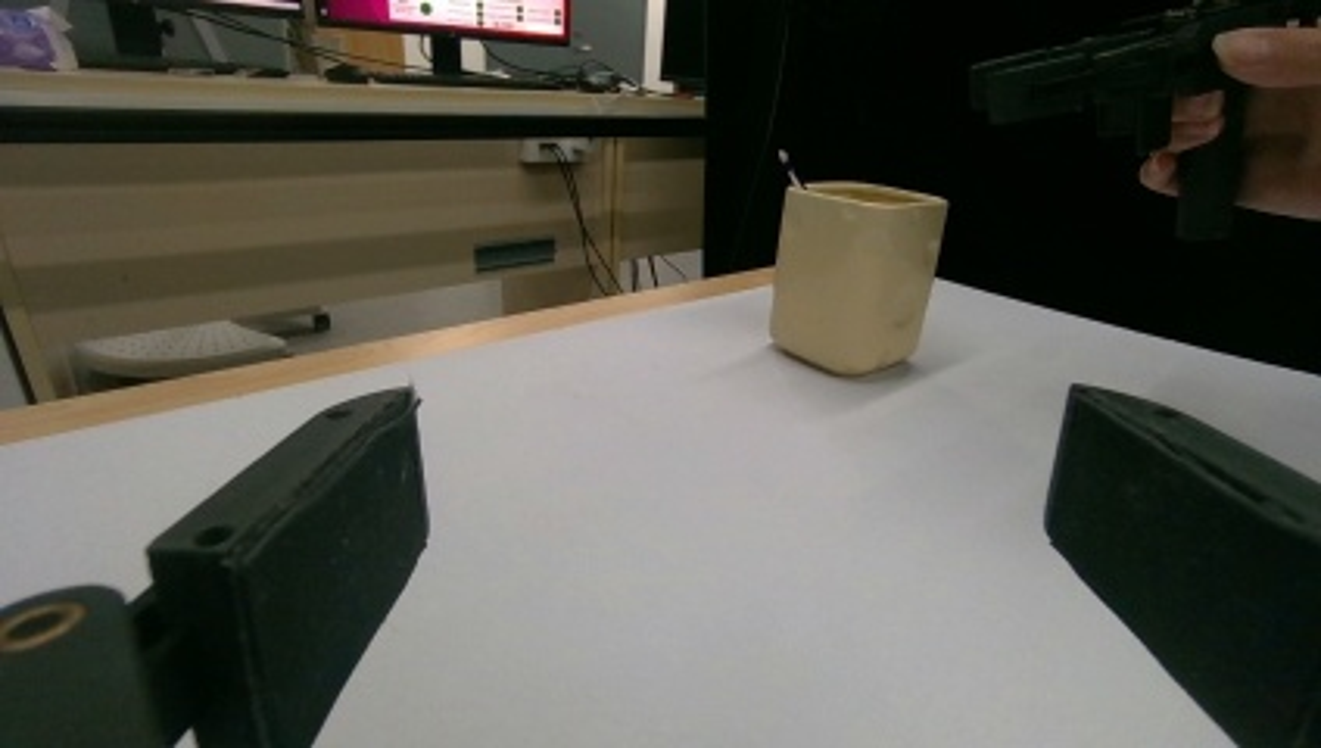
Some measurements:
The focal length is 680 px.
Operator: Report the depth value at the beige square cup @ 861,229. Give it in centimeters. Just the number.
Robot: 38.8
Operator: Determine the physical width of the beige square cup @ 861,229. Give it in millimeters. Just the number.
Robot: 98
